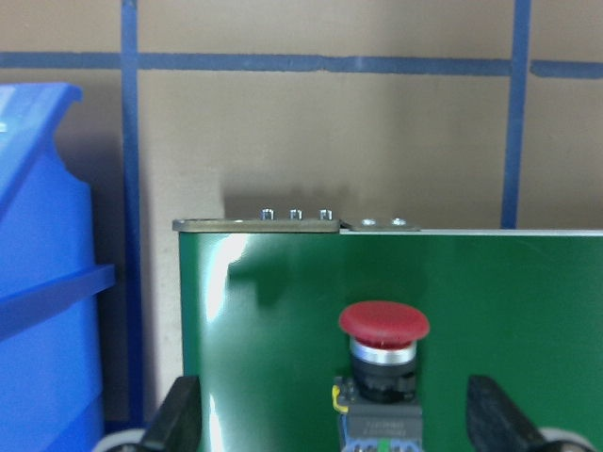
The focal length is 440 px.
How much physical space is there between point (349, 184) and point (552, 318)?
133 mm

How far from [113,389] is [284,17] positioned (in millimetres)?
264

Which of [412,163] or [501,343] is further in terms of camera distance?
[412,163]

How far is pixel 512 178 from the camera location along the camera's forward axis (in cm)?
27.5

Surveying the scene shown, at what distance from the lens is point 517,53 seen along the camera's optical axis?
10.52 inches

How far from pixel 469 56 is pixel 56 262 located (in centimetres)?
26.4

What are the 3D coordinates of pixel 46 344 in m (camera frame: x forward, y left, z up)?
(0.221, 0.130, -0.059)

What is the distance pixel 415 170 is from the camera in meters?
0.275

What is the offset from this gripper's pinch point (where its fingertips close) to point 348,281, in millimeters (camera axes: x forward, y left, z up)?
(52, -9, 32)

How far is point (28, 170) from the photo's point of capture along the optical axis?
7.58 inches

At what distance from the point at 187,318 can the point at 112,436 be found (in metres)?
0.131

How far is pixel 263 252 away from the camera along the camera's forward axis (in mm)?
211

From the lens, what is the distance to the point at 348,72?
26.9cm

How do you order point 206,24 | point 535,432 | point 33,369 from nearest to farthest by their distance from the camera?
point 535,432 → point 33,369 → point 206,24

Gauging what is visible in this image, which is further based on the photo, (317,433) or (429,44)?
(429,44)

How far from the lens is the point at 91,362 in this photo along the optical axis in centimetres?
27.2

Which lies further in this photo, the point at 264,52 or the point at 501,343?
the point at 264,52

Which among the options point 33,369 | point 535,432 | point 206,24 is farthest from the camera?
point 206,24

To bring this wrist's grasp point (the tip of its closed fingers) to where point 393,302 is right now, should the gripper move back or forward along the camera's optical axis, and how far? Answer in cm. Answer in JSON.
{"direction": "forward", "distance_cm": 5.3}

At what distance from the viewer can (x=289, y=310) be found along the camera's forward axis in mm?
214

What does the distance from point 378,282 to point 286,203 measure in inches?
3.56

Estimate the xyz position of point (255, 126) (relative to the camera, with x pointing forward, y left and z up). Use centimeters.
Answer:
(27.3, 3.0, 6.3)

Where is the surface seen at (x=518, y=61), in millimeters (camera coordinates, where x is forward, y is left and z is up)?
(268, -132, 102)

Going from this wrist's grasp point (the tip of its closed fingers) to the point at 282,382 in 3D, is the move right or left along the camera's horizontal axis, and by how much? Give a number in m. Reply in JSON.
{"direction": "left", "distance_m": 0.023}

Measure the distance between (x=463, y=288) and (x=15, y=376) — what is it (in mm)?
211

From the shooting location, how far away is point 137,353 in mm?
288

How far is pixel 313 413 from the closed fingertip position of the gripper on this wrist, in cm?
7.0
